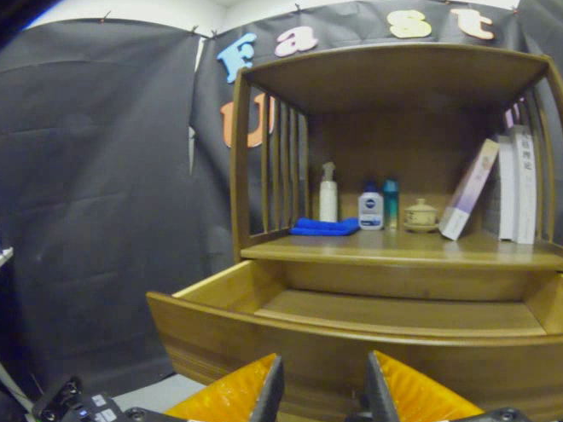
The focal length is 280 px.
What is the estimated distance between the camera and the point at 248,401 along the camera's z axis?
0.084 meters

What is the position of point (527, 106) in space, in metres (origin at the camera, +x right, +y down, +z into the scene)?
(0.478, -0.284, 0.348)

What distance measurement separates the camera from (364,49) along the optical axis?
37.6 centimetres

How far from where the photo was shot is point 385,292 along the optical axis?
44.7 cm

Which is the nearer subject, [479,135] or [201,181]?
[479,135]

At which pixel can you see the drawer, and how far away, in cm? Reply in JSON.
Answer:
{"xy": [399, 338], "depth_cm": 16.1}

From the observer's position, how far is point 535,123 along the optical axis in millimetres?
330

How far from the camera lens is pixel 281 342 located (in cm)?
20.6

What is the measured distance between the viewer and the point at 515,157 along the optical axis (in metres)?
0.368

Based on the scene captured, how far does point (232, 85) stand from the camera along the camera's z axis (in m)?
1.208

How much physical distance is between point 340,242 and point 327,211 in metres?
0.205

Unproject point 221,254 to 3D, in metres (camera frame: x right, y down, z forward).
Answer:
(-0.291, 0.228, 1.275)

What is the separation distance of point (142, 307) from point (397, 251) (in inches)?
45.77

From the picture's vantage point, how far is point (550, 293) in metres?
0.222

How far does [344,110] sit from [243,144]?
1.196 feet

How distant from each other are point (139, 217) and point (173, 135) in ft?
1.503

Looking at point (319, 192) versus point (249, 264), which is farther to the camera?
point (319, 192)

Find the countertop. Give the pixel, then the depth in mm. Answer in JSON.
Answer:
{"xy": [408, 249], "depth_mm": 395}

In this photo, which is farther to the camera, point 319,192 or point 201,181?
point 201,181
